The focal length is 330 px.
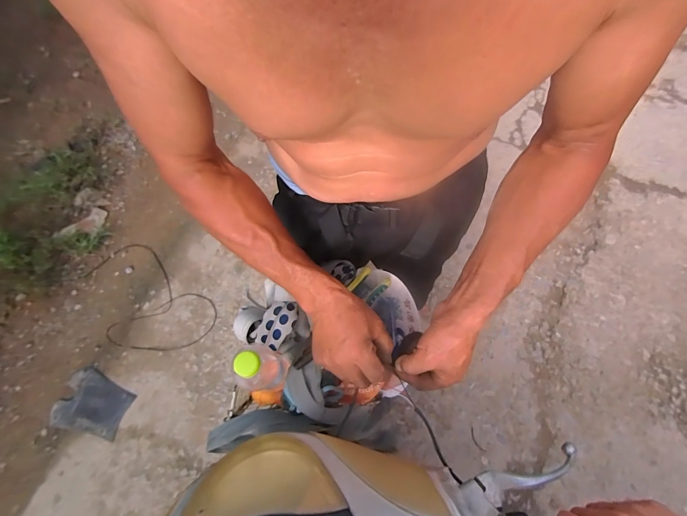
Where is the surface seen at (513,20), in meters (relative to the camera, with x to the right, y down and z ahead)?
(0.100, -0.140, 0.193)

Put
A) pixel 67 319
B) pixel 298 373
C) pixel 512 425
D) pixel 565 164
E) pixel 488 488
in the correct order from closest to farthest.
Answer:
1. pixel 488 488
2. pixel 565 164
3. pixel 298 373
4. pixel 512 425
5. pixel 67 319

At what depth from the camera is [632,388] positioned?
123.4cm

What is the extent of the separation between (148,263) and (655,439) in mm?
2170

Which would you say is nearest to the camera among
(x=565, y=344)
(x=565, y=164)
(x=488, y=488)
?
(x=488, y=488)

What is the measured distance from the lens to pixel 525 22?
195 millimetres

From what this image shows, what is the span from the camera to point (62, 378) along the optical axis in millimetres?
1381

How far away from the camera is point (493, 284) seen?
37.6cm

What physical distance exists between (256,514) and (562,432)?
50.42 inches

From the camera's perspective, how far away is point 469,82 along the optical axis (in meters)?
0.228

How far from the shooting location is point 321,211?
0.465m

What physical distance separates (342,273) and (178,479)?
1.152 meters

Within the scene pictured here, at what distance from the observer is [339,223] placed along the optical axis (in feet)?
1.476

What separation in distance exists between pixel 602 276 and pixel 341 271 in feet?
4.630

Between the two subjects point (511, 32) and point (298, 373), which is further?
point (298, 373)

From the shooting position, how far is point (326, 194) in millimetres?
414

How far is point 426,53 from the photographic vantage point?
203 millimetres

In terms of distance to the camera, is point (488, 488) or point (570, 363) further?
point (570, 363)

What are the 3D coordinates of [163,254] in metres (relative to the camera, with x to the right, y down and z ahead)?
(-0.873, -0.016, 1.589)

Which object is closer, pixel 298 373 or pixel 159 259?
pixel 298 373

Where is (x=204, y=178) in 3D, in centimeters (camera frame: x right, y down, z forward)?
(-15.7, -9.0, 37.1)

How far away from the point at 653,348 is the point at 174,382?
192.7cm

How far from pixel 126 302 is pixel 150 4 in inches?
62.16
